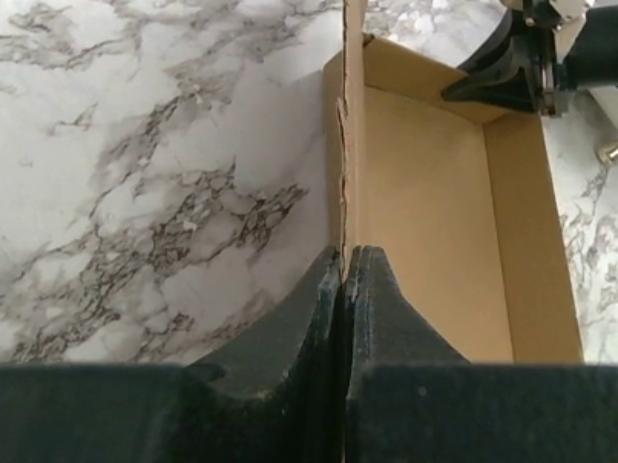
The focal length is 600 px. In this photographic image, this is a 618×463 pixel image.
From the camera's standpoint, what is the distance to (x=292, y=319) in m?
0.098

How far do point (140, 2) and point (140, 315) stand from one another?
0.203m

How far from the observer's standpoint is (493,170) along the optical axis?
0.526 metres

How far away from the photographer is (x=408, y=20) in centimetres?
53.6

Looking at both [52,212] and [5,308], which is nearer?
[5,308]

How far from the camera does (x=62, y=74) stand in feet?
1.186

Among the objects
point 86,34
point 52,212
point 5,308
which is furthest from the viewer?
point 86,34

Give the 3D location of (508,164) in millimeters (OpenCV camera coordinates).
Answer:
(177, -59, 516)

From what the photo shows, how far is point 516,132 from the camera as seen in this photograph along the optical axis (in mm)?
515

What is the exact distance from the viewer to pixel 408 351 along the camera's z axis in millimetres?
83

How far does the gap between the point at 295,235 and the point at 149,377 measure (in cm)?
38.2

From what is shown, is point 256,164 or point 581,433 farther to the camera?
point 256,164

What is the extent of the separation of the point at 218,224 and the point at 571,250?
37.0 centimetres

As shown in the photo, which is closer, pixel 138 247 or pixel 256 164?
pixel 138 247

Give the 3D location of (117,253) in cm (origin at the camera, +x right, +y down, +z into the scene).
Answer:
(-10.7, 1.2, 35.4)

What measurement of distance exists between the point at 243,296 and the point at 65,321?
0.333ft

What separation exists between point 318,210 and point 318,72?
0.113 meters

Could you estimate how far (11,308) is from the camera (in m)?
0.321

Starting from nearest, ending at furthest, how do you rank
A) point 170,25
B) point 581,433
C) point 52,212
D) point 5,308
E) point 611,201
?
point 581,433
point 5,308
point 52,212
point 170,25
point 611,201

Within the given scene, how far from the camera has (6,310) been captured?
32.0 cm

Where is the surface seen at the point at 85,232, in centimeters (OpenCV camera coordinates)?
(-12.2, 0.0, 34.8)

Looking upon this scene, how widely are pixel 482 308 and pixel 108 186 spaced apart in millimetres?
298

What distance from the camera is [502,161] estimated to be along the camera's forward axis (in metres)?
0.521
